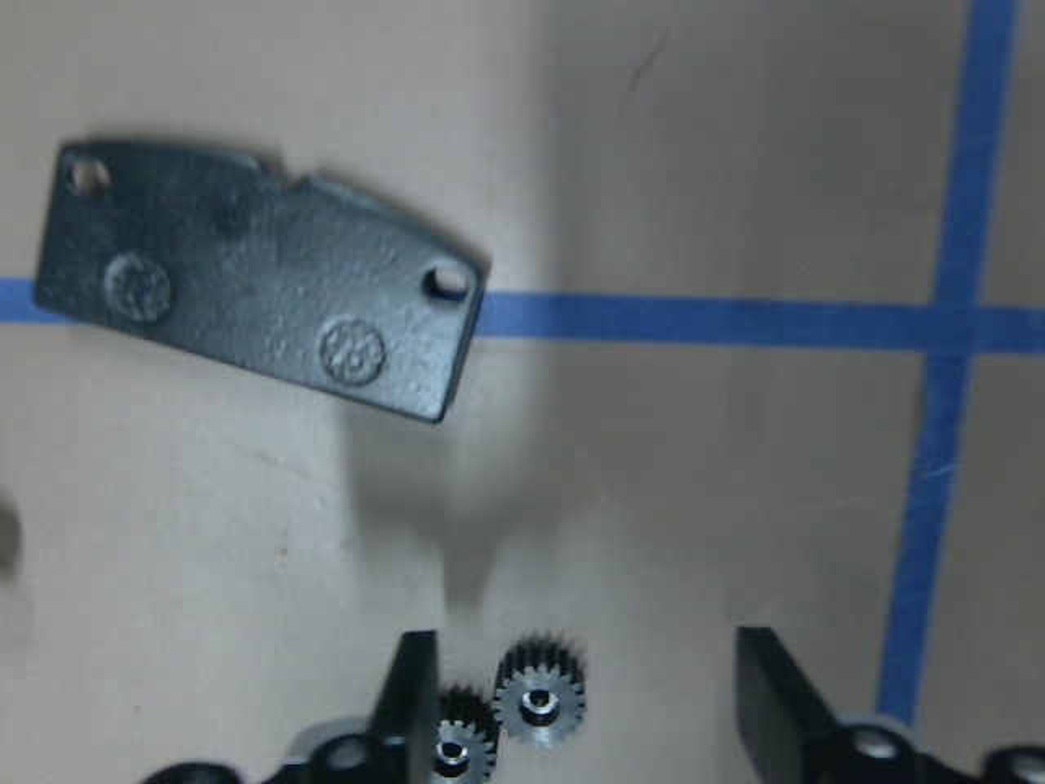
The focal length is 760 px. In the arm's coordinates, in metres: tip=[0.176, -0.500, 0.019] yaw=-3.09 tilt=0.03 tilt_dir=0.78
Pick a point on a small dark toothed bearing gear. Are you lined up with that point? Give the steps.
Small dark toothed bearing gear: at (539, 693)
Where the gripper would land: (581, 624)
Offset right in the picture ≈ -0.010 m
Offset up in the picture ≈ -0.016 m
Picture right, in the arm's axes = (cos(yaw), sin(yaw)) = (cos(-3.09), sin(-3.09)) = (-0.999, -0.052)
Picture up, in the arm's axes = (-sin(yaw), cos(yaw)) = (0.052, -0.999)
Move = offset right · picture right + offset up · picture up = -0.010 · (-0.999, -0.052) + (-0.016) · (0.052, -0.999) = (0.009, 0.017) m
New position = tip + move = (0.176, -0.500) + (0.009, 0.017) = (0.185, -0.483) m
Distance to move = √(0.009² + 0.017²) = 0.019 m
Lined up (within 0.02 m)? 0.019 < 0.02, so yes
